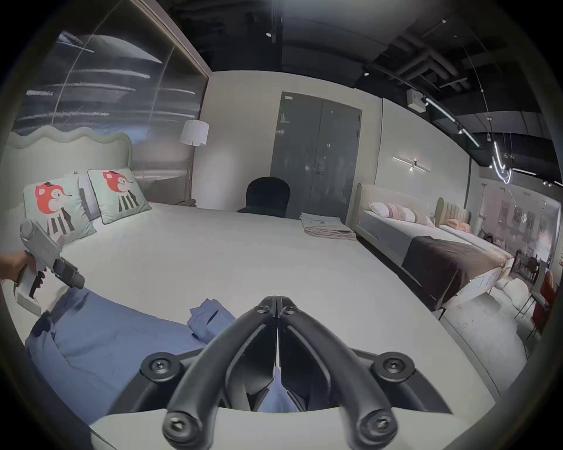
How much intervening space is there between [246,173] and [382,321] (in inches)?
103.50

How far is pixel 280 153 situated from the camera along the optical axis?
2519mm

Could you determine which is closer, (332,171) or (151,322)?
(151,322)

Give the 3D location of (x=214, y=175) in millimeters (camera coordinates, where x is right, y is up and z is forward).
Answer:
(-1099, 838, 2523)

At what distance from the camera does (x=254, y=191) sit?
1.814 meters

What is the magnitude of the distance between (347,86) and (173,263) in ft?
11.470

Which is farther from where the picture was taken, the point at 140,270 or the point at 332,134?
the point at 332,134

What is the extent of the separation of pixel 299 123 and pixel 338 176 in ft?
3.662

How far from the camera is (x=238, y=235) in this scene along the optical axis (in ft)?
2.519

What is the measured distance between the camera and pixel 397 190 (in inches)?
105.80

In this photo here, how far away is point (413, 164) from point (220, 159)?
3687 millimetres

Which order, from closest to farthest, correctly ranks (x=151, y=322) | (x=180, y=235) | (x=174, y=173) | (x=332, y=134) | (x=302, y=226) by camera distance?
(x=151, y=322)
(x=180, y=235)
(x=302, y=226)
(x=174, y=173)
(x=332, y=134)

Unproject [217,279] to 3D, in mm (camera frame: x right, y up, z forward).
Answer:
(-178, -150, 425)

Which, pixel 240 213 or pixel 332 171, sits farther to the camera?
pixel 332 171

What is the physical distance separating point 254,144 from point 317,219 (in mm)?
1950

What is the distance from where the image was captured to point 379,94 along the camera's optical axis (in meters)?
2.175

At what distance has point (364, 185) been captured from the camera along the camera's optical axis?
255.0cm

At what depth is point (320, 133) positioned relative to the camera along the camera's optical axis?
2.439 m

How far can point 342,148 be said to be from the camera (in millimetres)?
2515

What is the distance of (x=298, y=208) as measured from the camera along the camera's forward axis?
2.798 meters

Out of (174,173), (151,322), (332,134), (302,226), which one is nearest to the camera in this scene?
(151,322)

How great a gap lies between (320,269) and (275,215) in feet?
3.720

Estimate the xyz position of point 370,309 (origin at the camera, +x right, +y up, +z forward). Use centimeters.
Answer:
(23.9, -22.6, 37.1)
